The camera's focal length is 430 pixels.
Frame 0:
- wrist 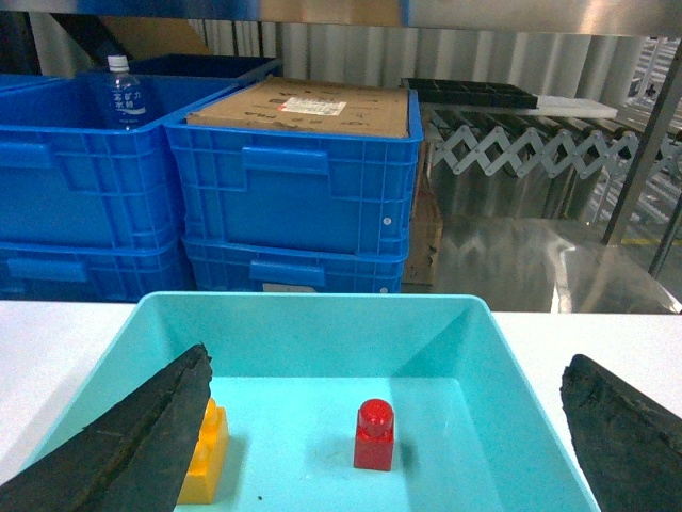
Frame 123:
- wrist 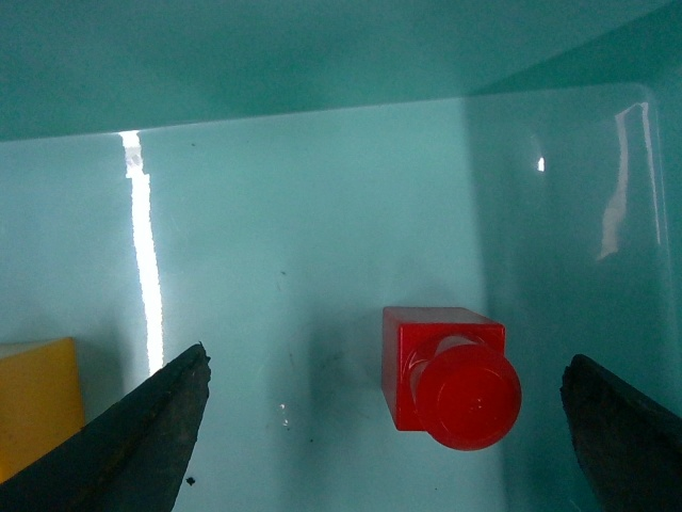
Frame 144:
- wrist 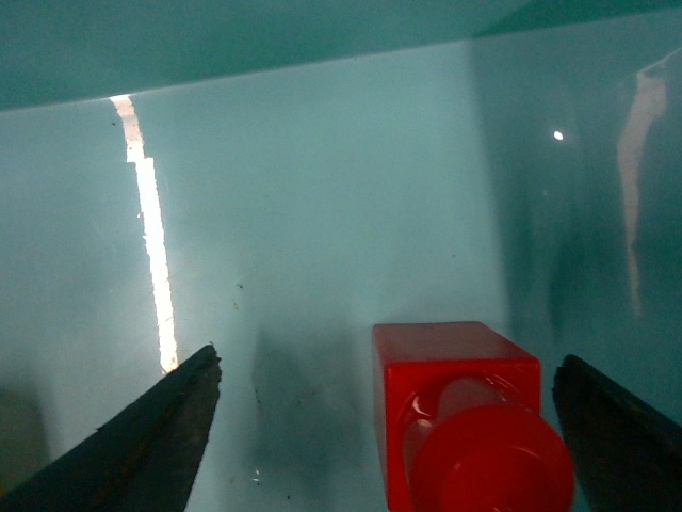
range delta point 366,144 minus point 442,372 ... 0.034 m
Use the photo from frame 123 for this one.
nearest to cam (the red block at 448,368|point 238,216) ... the red block at 448,368
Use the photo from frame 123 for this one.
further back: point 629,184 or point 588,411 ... point 629,184
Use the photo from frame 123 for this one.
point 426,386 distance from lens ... 0.099 m
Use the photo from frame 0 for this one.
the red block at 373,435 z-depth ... 0.337 m
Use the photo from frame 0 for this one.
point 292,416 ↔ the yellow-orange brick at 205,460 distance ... 0.102 m
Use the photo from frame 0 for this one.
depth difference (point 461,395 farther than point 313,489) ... 0.085 m
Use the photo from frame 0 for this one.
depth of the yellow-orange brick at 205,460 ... 0.309 m
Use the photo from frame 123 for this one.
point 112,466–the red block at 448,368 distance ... 0.068 m
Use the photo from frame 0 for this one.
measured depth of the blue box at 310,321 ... 0.409 m
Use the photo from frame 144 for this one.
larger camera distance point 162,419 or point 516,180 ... point 516,180
